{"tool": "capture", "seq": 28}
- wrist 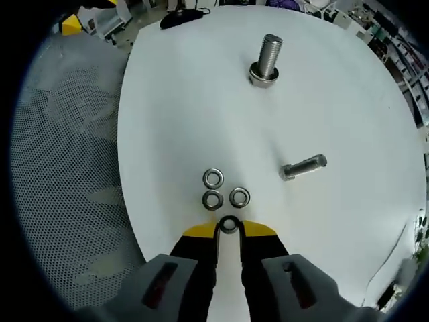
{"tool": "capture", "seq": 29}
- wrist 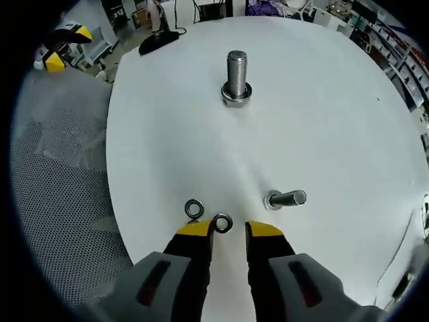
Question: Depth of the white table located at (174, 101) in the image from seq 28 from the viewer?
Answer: I'd estimate 15.3 cm.

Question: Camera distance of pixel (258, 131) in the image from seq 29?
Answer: The camera is 15.2 cm from pixel (258, 131) in the image from seq 29.

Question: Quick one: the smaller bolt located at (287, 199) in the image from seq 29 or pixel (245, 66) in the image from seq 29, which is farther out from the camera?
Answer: I'd go with pixel (245, 66) in the image from seq 29.

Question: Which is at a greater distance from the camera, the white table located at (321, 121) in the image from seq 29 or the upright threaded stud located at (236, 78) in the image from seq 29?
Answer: Probably the white table.

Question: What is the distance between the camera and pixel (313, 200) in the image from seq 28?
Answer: I'd estimate 12.4 cm.

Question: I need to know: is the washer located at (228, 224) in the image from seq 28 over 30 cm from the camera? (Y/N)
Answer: N

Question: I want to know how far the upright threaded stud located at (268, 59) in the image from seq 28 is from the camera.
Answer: I'd say 11.5 cm.

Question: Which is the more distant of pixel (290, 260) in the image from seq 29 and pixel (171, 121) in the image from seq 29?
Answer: It would be pixel (171, 121) in the image from seq 29.

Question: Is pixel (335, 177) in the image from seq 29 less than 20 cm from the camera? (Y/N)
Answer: Y

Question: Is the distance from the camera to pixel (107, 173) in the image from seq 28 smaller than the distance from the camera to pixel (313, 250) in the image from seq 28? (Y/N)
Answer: N

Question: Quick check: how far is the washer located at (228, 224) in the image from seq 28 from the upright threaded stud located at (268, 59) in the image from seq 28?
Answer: Straight line: 17.0 cm.

